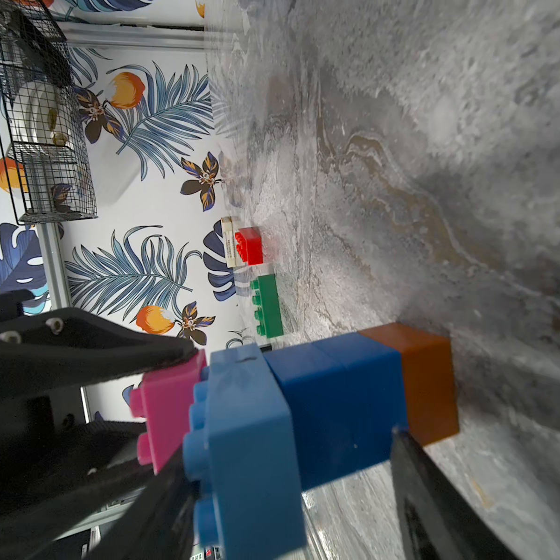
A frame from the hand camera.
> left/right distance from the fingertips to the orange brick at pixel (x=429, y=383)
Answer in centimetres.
Looks like 4.1cm to the right.
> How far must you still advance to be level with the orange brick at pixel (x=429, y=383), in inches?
Something like 0.6in.
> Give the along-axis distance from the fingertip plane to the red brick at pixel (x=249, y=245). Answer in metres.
0.294m more.
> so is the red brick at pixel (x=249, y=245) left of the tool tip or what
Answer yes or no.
yes
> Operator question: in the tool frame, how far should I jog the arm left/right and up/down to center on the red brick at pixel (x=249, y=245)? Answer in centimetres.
It's 6.6cm to the left and 5.4cm down in the gripper's frame.
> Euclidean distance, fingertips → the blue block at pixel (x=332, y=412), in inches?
Distance is 0.6in.
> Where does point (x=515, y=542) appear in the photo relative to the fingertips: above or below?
In the photo, point (x=515, y=542) is below the fingertips.
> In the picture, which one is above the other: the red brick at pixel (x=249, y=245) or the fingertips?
In the picture, the red brick at pixel (x=249, y=245) is above the fingertips.
